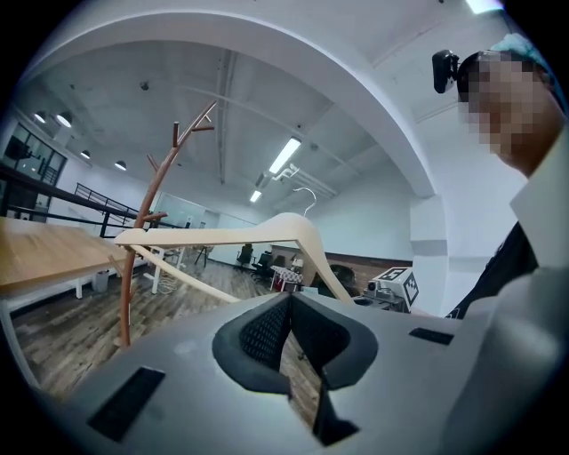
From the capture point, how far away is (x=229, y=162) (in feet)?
12.405

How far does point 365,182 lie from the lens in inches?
88.93

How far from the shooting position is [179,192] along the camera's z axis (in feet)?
14.393

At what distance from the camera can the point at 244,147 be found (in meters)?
3.038

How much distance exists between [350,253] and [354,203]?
0.958m

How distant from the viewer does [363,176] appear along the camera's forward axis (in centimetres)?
234.4

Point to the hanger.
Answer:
(266,234)

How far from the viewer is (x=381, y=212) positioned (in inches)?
72.47

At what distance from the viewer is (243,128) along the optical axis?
241.1 centimetres

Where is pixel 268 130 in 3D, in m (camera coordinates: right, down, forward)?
(-0.347, -1.953, 2.357)

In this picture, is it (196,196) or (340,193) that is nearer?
(340,193)

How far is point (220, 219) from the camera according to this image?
203.47 inches

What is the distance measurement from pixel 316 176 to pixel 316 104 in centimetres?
165.5

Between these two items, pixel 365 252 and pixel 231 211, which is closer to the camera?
pixel 365 252

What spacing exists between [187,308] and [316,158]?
11.324 feet

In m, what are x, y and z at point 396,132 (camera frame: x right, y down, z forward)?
(0.780, -0.664, 0.667)

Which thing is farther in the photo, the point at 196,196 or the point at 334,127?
the point at 196,196

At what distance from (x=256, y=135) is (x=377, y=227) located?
2969 mm

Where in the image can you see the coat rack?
(126, 290)
